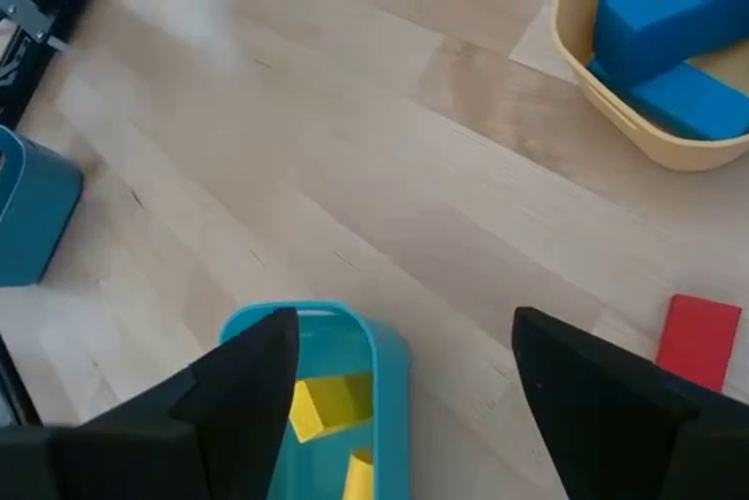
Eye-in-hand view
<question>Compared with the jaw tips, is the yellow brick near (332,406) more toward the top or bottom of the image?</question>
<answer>bottom</answer>
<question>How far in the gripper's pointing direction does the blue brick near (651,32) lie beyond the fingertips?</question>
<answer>11.8 centimetres</answer>
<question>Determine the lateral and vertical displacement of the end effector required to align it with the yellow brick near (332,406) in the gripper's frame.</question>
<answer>left by 3.0 centimetres; down by 10.2 centimetres</answer>
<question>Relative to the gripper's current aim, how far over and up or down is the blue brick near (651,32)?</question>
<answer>right by 11.0 centimetres; up by 7.5 centimetres</answer>
